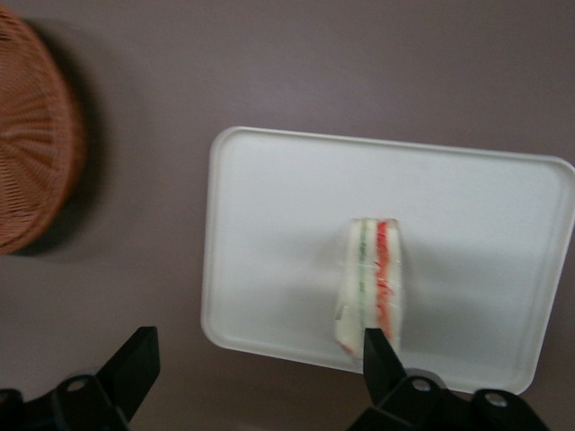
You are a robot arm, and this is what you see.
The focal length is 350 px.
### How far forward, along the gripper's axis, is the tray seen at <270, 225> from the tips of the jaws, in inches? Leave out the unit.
9.6

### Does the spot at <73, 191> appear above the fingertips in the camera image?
yes

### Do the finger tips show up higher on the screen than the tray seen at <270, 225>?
no

